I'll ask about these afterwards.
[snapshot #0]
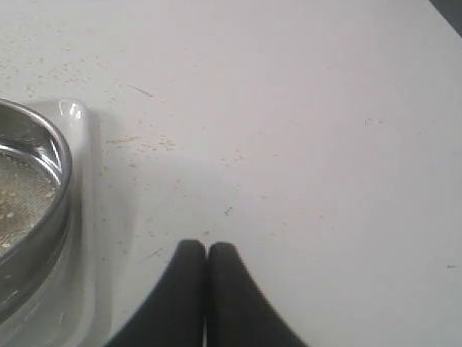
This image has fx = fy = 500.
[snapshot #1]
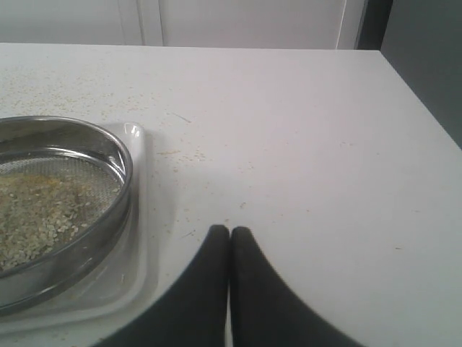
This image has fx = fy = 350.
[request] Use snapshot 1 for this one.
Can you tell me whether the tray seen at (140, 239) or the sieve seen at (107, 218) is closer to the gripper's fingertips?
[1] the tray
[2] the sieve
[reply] 2
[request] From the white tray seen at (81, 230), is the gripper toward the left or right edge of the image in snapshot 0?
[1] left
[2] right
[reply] 2
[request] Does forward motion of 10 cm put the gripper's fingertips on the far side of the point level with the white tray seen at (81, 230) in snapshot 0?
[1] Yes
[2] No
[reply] 2
